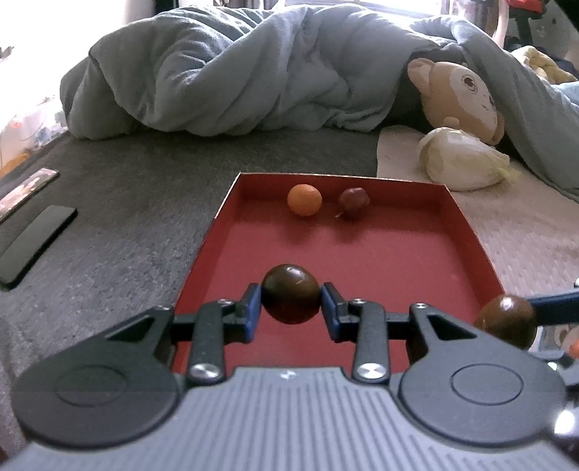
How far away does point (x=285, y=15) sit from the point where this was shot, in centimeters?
38.3 cm
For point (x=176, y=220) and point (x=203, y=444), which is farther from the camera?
point (x=176, y=220)
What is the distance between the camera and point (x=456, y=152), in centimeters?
31.2 cm
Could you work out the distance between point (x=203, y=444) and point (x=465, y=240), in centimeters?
27.2 cm
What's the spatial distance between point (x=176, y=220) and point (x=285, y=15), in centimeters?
39.2 cm
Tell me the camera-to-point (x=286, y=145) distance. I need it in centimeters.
42.7 cm
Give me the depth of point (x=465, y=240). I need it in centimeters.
23.6 cm
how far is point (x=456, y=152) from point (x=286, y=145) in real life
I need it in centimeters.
25.3 cm
